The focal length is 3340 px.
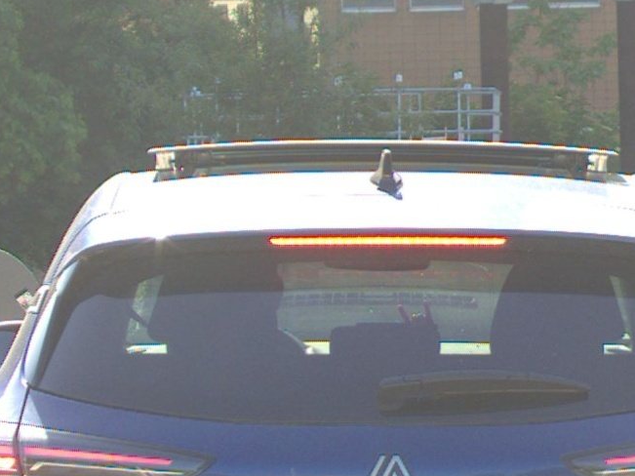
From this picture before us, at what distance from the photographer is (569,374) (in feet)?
17.6

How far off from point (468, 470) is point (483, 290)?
37 cm

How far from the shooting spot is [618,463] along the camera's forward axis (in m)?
5.37

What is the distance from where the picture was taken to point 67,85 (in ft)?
181

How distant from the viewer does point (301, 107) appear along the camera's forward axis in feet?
135

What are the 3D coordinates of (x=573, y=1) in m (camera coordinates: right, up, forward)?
(5.13, 4.73, 67.06)

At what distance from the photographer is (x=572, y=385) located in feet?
17.7

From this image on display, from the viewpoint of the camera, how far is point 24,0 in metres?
53.5

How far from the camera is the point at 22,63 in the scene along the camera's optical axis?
5550 cm

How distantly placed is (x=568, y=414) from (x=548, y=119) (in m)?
58.5

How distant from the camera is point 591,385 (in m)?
5.28

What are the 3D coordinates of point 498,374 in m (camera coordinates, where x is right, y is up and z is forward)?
(0.30, -0.22, 5.45)

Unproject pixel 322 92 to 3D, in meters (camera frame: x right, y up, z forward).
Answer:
(0.07, 1.78, 41.08)

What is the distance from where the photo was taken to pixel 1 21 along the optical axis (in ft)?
174
